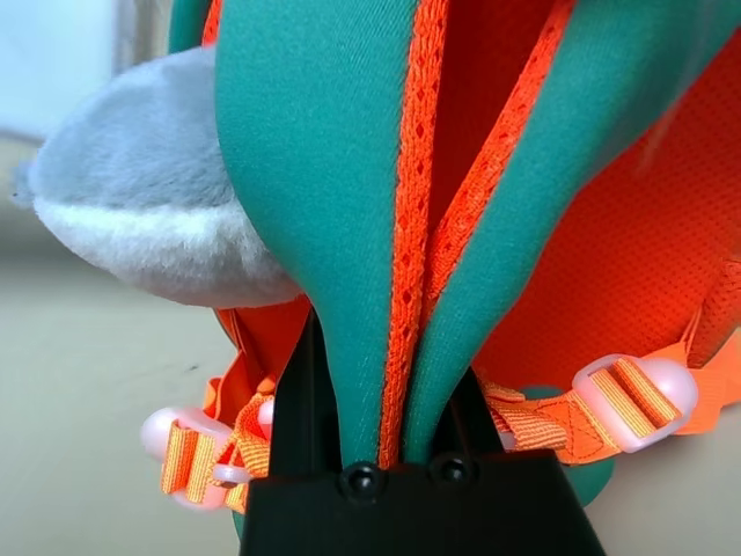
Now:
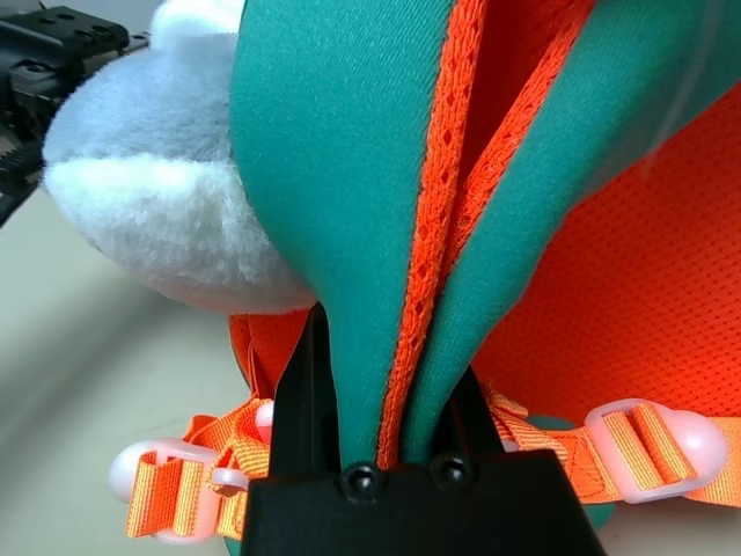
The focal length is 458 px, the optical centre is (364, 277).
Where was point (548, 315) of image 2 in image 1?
hidden
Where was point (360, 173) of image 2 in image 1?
moved
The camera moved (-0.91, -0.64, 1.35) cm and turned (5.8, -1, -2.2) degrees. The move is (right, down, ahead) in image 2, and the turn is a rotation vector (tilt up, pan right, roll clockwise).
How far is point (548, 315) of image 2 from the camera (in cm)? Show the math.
Match in image 1: hidden, so can't triangulate
Estimated depth ≈ 10.8 cm
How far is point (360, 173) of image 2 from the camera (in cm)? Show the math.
Match in image 1: it moved, so can't triangulate
Estimated depth ≈ 6.2 cm
